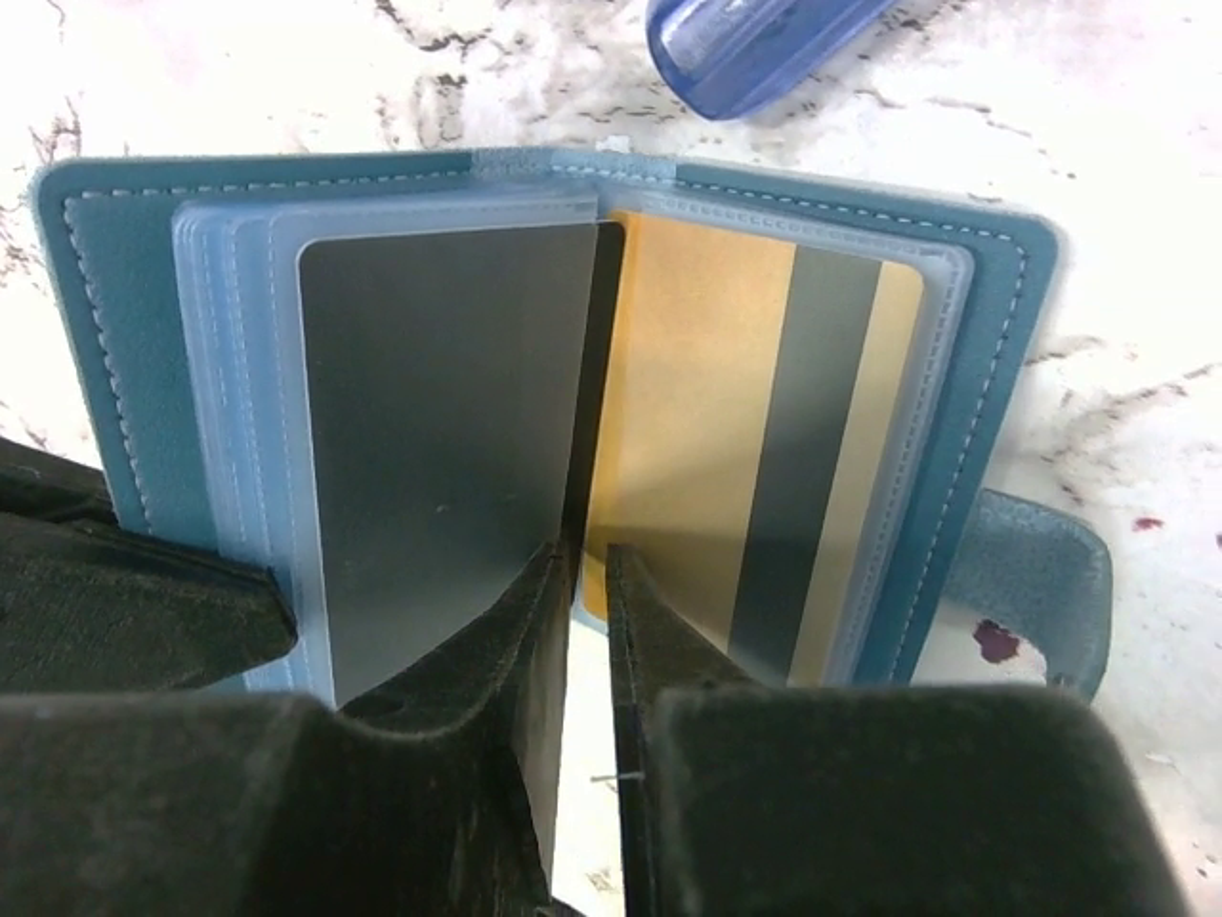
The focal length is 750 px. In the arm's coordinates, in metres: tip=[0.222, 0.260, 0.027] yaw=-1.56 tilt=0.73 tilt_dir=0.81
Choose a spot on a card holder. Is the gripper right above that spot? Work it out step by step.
Card holder: at (104, 211)
Where the gripper would land: (596, 555)
Offset right in the image ≈ -0.024 m
Offset up in the image ≈ 0.069 m
Image right, in the arm's axes = (cos(yaw), sin(yaw)) = (cos(-1.56), sin(-1.56)) = (0.011, -1.000)
Image up, in the arm's axes = (-sin(yaw), cos(yaw)) = (1.000, 0.011)
Move = offset right × image right + offset up × image up = -0.024 × (0.011, -1.000) + 0.069 × (1.000, 0.011) = (0.069, 0.025) m
Target = tip + move = (0.222, 0.260) + (0.069, 0.025) = (0.291, 0.285) m
Length of the move = √(0.069² + 0.025²) = 0.073 m
Lined up (within 0.02 m)? 0.073 ≥ 0.02, so no
